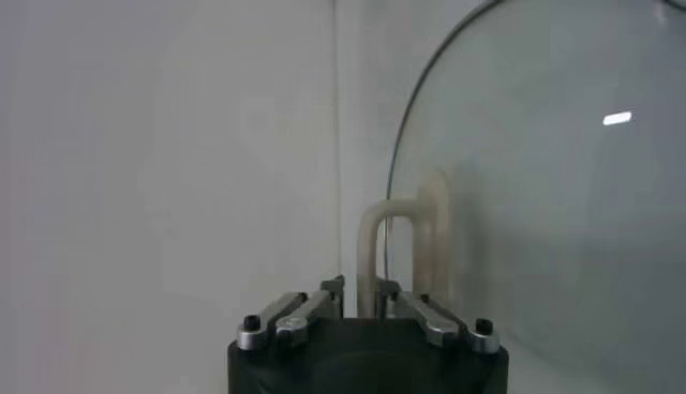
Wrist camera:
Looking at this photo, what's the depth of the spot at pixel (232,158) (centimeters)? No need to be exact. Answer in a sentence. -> The distance from the camera to the spot at pixel (232,158) is 54 cm.
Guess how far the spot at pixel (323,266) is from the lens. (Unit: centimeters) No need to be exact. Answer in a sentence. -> The spot at pixel (323,266) is at a depth of 56 cm.
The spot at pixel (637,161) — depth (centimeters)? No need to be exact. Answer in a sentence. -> The spot at pixel (637,161) lies at roughly 12 cm from the camera.
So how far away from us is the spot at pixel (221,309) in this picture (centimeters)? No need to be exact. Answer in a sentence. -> The distance between the lens and the spot at pixel (221,309) is 53 cm.
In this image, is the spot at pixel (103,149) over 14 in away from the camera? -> Yes.
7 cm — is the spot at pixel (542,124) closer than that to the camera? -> No.
